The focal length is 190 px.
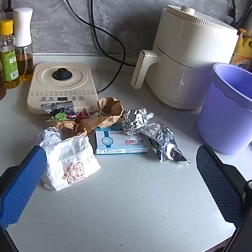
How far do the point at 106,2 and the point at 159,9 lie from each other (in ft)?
0.583

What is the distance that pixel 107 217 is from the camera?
0.278m

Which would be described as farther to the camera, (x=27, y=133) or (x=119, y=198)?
(x=27, y=133)

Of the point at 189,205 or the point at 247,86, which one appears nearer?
the point at 189,205

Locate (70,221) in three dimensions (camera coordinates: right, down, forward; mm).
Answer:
(-82, 152, 258)

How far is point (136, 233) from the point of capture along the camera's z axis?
266mm

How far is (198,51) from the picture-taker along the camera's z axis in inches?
15.64

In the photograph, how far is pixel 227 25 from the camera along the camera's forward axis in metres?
0.418

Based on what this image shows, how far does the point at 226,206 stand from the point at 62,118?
0.313 metres

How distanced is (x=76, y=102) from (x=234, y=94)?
340 mm

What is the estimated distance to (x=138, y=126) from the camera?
1.211 feet

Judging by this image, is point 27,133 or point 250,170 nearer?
point 27,133

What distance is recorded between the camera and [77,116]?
39.9 centimetres

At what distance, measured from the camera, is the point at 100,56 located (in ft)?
1.909

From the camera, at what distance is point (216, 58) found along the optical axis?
16.45 inches

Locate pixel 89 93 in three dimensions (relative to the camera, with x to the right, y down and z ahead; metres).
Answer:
(-0.089, -0.078, 0.455)

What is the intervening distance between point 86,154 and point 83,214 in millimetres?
103
